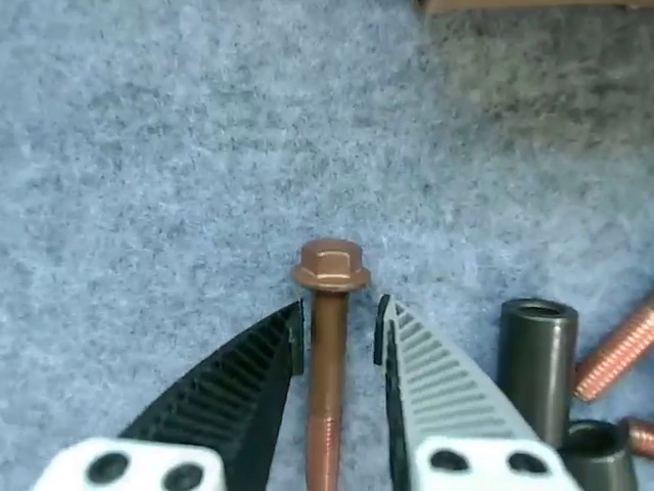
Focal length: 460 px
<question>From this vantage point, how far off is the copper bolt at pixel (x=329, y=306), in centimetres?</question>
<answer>about 11.4 cm</answer>
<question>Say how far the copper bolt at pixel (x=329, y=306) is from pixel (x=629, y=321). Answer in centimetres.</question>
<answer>about 7.7 cm</answer>
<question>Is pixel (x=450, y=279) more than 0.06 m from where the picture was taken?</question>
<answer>yes</answer>
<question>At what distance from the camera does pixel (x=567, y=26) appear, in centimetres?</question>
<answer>about 11.2 cm</answer>
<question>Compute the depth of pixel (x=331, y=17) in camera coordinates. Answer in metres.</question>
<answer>about 0.115 m</answer>
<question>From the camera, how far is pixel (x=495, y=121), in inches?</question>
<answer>about 4.6 in</answer>
